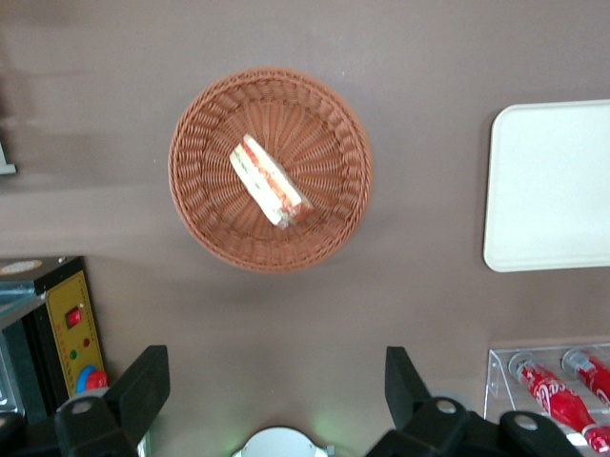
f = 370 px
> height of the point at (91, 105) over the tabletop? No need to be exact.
0 centimeters
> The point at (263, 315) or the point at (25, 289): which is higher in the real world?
The point at (25, 289)
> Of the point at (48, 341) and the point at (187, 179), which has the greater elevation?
The point at (48, 341)
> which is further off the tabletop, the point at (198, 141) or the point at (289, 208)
The point at (289, 208)
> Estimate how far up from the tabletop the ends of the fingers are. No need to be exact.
45 centimeters
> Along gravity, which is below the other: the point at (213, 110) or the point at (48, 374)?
The point at (213, 110)
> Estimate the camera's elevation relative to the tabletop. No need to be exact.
59 centimeters
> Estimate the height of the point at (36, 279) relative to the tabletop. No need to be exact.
12 centimeters
